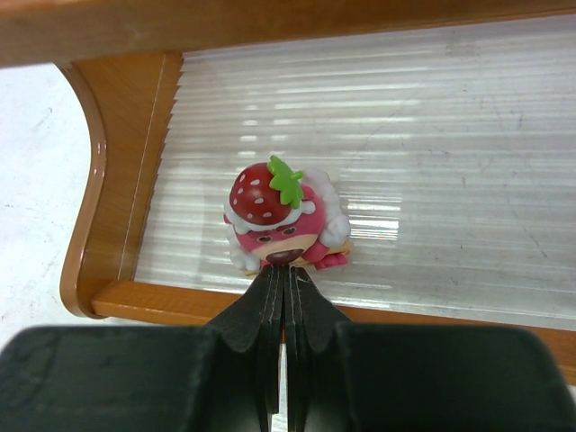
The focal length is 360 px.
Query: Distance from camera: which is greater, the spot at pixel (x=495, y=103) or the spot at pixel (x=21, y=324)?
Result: The spot at pixel (x=21, y=324) is further.
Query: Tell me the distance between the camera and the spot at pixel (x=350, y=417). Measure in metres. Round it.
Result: The spot at pixel (x=350, y=417) sits about 0.03 m away.
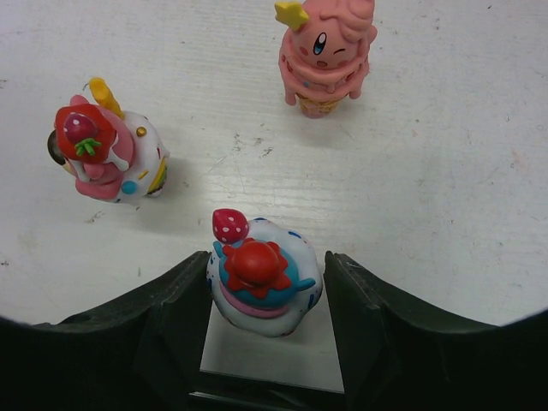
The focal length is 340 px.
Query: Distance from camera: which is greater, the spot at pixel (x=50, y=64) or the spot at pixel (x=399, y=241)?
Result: The spot at pixel (x=50, y=64) is further.
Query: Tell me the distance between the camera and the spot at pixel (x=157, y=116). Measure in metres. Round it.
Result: The spot at pixel (x=157, y=116) sits about 0.19 m away.
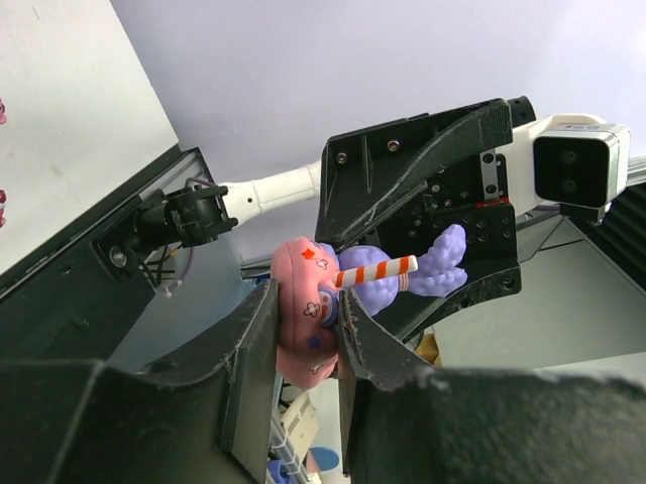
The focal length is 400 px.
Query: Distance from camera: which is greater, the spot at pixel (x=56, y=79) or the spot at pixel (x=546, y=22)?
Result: The spot at pixel (x=546, y=22) is further.
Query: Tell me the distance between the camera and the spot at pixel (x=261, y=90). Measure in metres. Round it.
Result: The spot at pixel (x=261, y=90) sits about 0.79 m away.
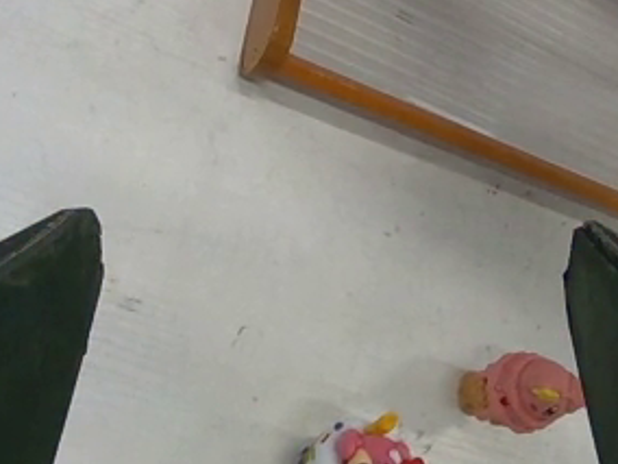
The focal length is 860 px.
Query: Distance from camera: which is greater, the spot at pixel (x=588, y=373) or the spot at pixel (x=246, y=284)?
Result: The spot at pixel (x=246, y=284) is further.
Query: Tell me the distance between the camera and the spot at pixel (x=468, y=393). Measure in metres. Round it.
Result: The spot at pixel (x=468, y=393) sits about 0.44 m away.
